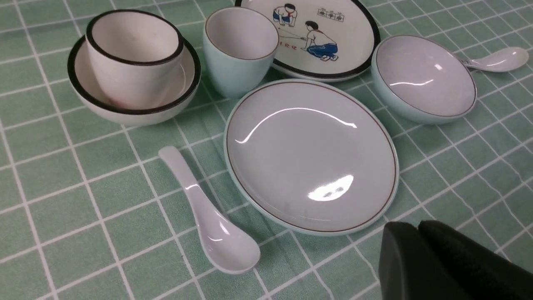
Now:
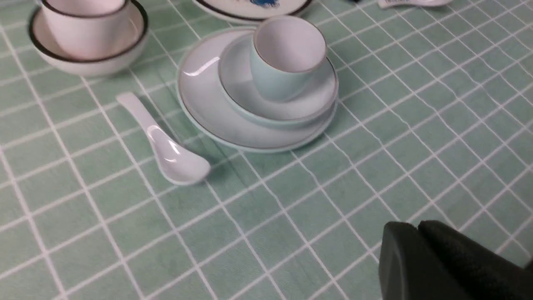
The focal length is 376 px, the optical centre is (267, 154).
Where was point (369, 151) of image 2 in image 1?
hidden
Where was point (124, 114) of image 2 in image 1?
[164, 171]
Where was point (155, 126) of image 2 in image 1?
[199, 191]
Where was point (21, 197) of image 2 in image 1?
[42, 267]
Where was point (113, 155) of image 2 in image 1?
[150, 222]
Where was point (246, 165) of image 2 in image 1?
[296, 245]
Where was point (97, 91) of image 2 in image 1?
[136, 141]
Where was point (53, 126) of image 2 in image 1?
[85, 180]
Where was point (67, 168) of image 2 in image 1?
[99, 235]
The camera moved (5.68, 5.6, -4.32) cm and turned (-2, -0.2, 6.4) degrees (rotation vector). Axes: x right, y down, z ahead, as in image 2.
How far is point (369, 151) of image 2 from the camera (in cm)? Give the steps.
Same point in image 1: hidden, so can't triangulate
Estimated depth ≈ 42.1 cm
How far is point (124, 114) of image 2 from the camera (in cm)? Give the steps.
Same point in image 1: (164, 171)
Lens distortion: small
Without the rotation = (164, 171) rotated by (2, 0.2, -6.4) degrees = (167, 169)
Parallax in y = 169 - 114 = 55 px
Pixels from centre = 169 - 154 = 15 px
Depth = (focal length × move down - pixels from centre × move ahead) / parallax = (376 × 5.6 - 15 × (-4.32)) / 55 = (2105.6 - (-64.8)) / 55 = 2170.4 / 55 = 39.5 cm
